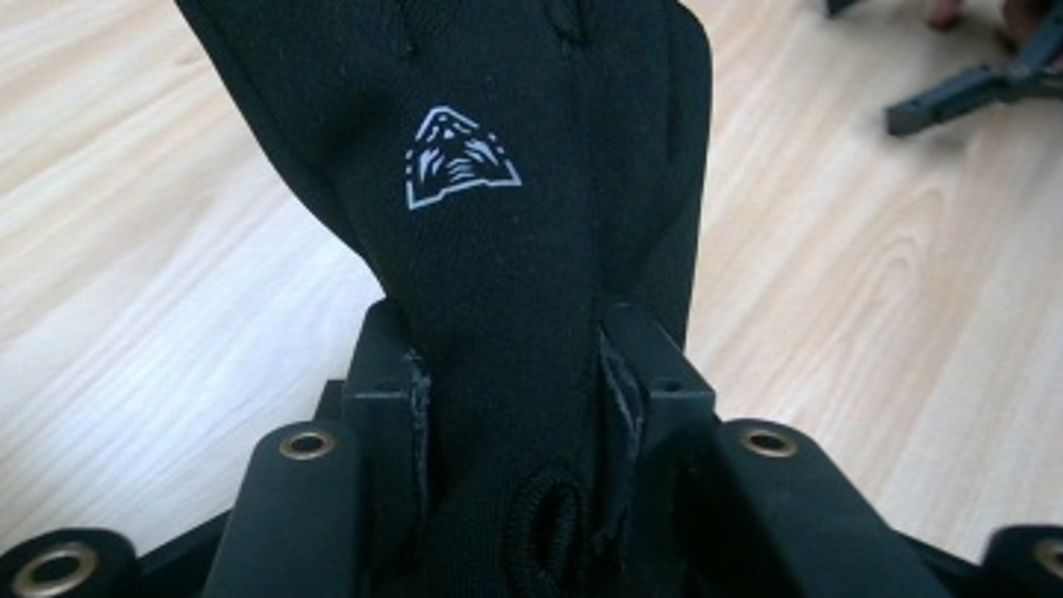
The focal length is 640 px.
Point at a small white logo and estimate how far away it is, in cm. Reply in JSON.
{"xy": [457, 157], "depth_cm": 9.6}
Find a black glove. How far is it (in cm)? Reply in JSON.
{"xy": [525, 251], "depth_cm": 9.4}
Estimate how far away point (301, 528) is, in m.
0.06
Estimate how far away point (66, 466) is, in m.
0.21
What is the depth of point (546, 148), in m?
0.10
